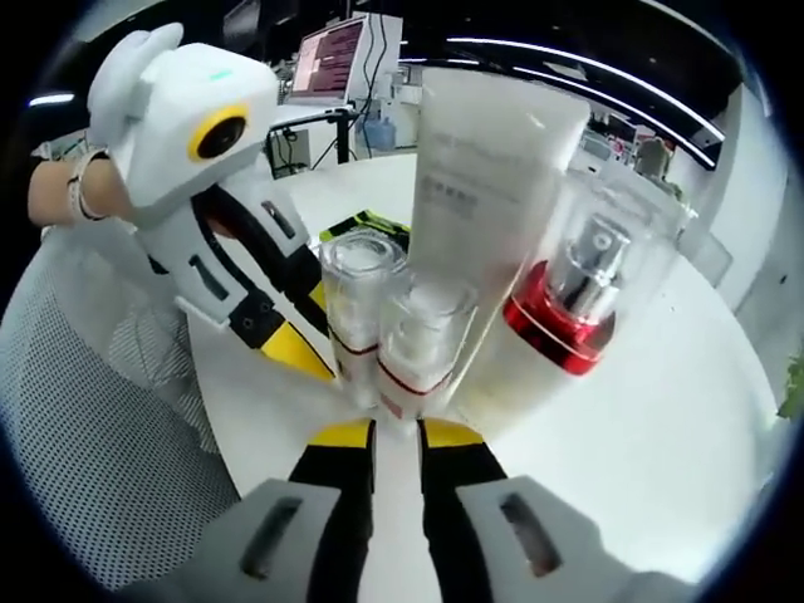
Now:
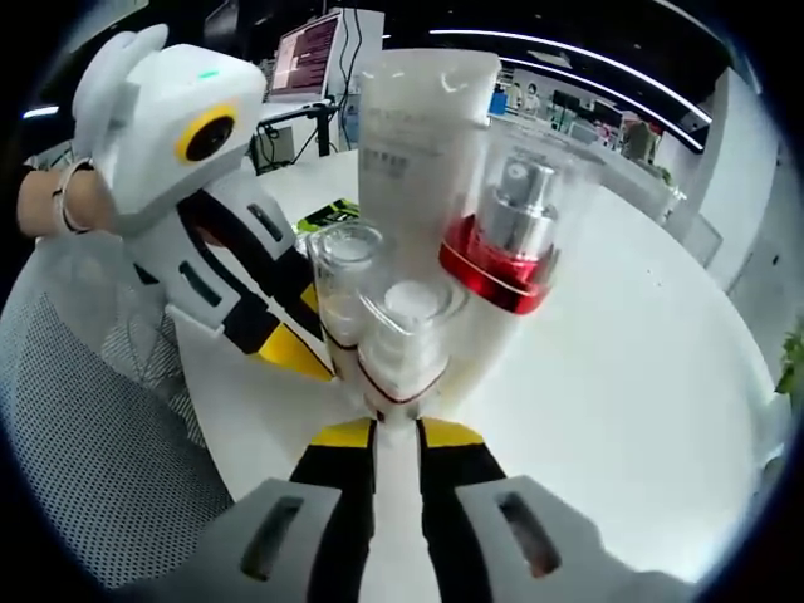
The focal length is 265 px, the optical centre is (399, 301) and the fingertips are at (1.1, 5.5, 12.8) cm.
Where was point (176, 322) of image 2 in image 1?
[186, 318]
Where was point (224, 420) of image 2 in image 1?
[231, 417]
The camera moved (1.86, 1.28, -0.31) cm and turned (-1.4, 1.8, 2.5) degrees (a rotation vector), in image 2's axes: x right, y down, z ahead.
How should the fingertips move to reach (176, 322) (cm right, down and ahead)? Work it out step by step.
Same point in image 1: (186, 318)
Lens distortion: too large to triangulate
Estimated depth: about 19.6 cm
Right of the camera: about -22.4 cm
Down from the camera: about 2.1 cm
From the fingertips = (right, down, depth) - fingertips = (-22.4, 2.1, 19.6) - (1.1, 5.5, 12.8) = (-23.5, -3.4, 6.8) cm
Between the fingers? no
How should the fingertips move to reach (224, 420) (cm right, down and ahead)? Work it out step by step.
Same point in image 1: (231, 417)
Lens distortion: too large to triangulate
Estimated depth: about 14.5 cm
Right of the camera: about -12.5 cm
Down from the camera: about 8.5 cm
From the fingertips = (right, down, depth) - fingertips = (-12.5, 8.5, 14.5) - (1.1, 5.5, 12.8) = (-13.6, 3.0, 1.7) cm
Between the fingers? no
